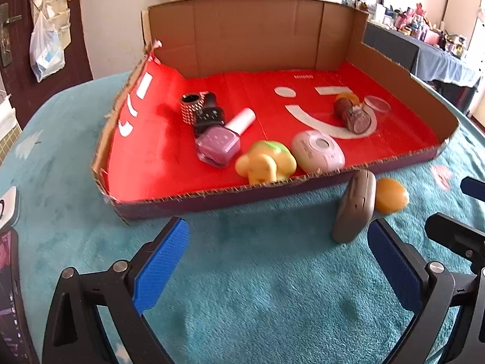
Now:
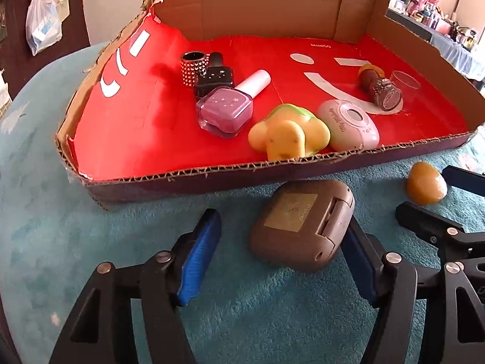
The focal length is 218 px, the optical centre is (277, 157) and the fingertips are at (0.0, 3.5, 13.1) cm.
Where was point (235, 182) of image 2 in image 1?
[226, 201]
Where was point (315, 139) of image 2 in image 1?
[284, 166]
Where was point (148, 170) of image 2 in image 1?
[161, 193]
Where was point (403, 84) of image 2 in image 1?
[373, 108]
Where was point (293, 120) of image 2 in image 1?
[267, 153]
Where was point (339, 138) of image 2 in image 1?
[307, 164]
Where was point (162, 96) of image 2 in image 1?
[167, 133]
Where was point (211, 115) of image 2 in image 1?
[207, 150]
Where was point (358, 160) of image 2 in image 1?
[321, 181]
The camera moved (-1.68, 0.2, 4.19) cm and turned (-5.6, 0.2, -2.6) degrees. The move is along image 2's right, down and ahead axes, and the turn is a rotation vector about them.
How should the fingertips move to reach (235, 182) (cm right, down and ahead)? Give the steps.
Same point in image 1: (226, 201)
Lens distortion: too large to triangulate
Depth by eye ≈ 11.5 cm
Right of the camera = (x − centre x) × depth / focal length = (235 − 277) × 11.5 / 218 = -2.2 cm
Down from the camera = (y − centre y) × depth / focal length = (182 − 157) × 11.5 / 218 = 1.3 cm
Offset = (right, down, depth) − fingertips = (-2.2, 1.3, 11.5) − (0.0, 3.5, 13.1) = (-2.2, -2.2, -1.6) cm
Between the fingers? no
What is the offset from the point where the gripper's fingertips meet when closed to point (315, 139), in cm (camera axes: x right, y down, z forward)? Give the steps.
Same point in image 1: (284, 166)
Lens distortion: small
Corrected for the turn = (284, 166) rotated by (5.6, -0.2, 2.6) degrees = (283, 145)
Disparity in x = 283 − 315 = -32 px
Pixels from centre = 283 − 277 = 6 px
Depth = (focal length × move right − pixels from centre × move ahead) / disparity = (218 × (-1.68) − 6 × 4.19) / (-32) = (-366.24 − 25.14) / (-32) = -391.38 / (-32) = 12.2 cm
Right of the camera = (x − centre x) × depth / focal length = (315 − 277) × 12.2 / 218 = 2.1 cm
Down from the camera = (y − centre y) × depth / focal length = (139 − 157) × 12.2 / 218 = -1.0 cm
Offset = (right, down, depth) − fingertips = (2.1, -1.0, 12.2) − (0.0, 3.5, 13.1) = (2.1, -4.5, -0.9) cm
Between the fingers? no
